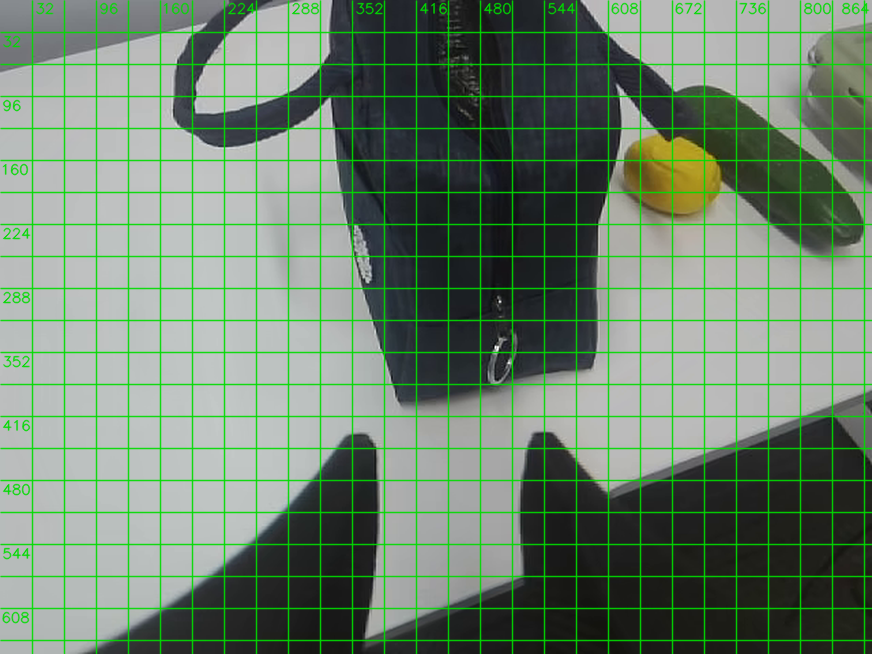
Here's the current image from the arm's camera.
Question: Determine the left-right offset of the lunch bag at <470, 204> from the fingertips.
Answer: 10mm right.

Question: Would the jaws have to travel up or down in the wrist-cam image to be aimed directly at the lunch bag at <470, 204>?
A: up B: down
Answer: A: up

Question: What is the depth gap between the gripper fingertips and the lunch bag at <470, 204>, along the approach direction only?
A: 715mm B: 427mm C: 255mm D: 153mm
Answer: D: 153mm

